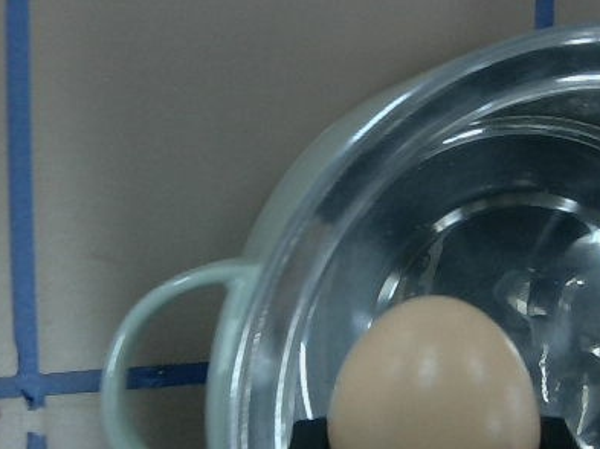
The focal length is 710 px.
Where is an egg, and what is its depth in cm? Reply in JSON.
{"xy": [432, 408], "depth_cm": 13.4}
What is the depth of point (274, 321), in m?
0.20
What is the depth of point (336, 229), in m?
0.21
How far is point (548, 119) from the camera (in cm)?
28.6
